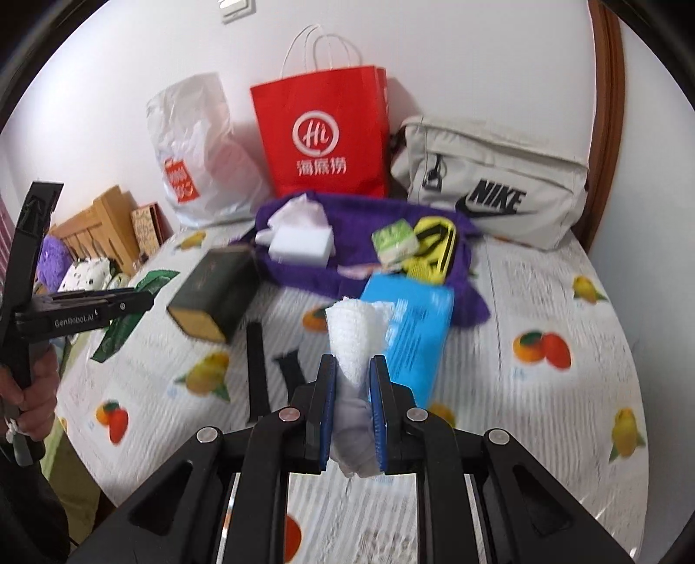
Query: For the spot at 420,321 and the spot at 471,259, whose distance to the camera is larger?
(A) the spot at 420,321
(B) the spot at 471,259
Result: B
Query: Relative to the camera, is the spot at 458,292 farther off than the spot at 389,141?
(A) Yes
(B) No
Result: B
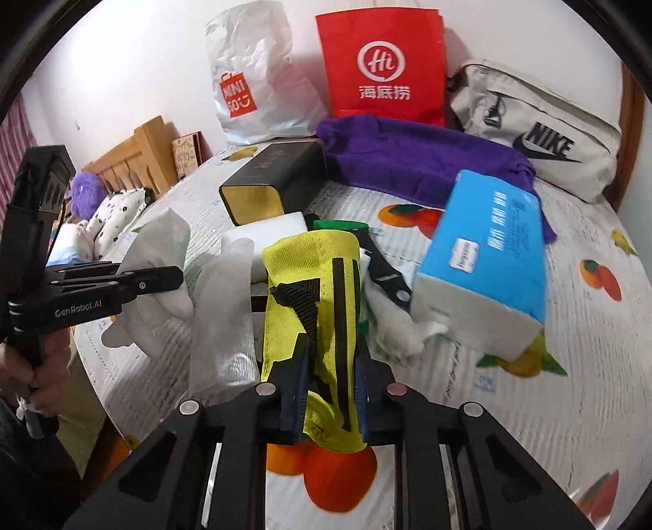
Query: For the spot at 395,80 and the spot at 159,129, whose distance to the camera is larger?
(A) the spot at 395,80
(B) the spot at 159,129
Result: B
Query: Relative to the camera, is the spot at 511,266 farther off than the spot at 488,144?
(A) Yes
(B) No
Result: B
